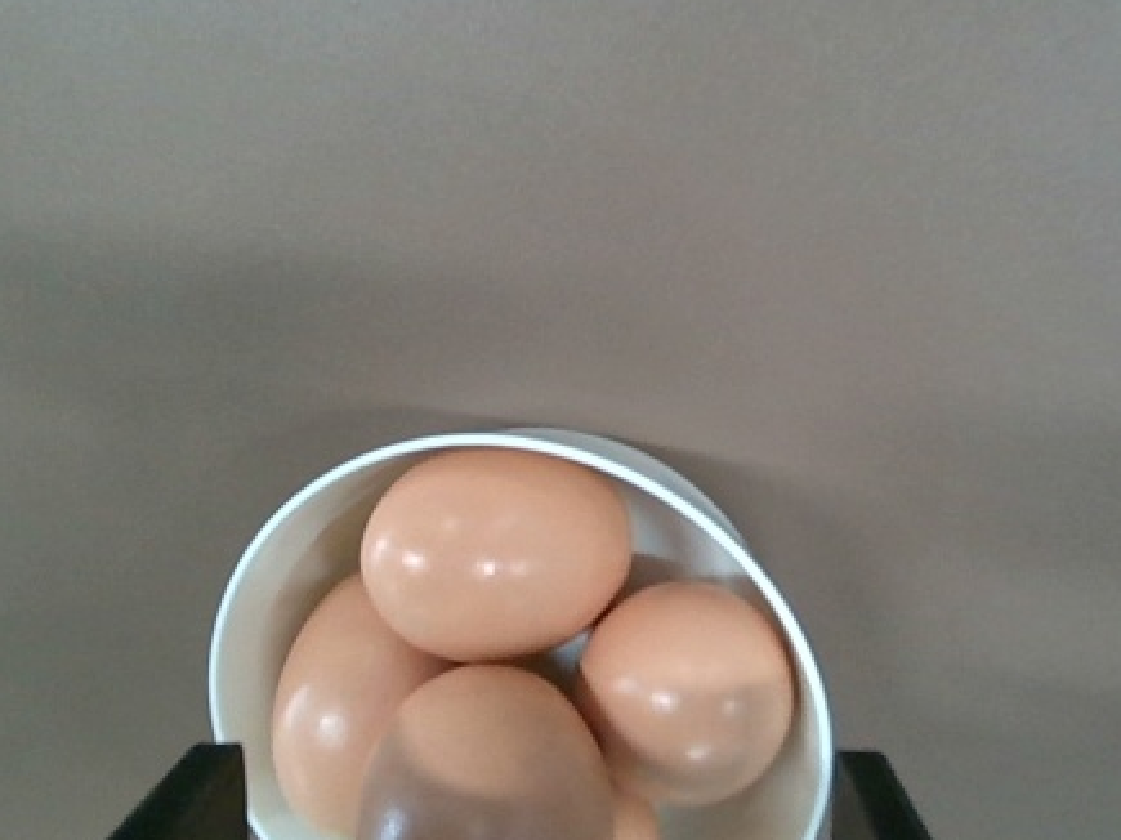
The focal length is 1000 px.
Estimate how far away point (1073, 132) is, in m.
0.18
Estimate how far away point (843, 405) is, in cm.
20.5
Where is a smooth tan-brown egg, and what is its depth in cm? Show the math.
Position in the image: (485, 828)
Edges: (359, 830), (612, 830)
Apparent size = 612 - 359 = 253 px
Physical size ~ 4.2 cm
Depth = focal length * physical size / apparent size = 1000 * 4.2 / 253 = 16.6 cm
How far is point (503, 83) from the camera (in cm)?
20.0
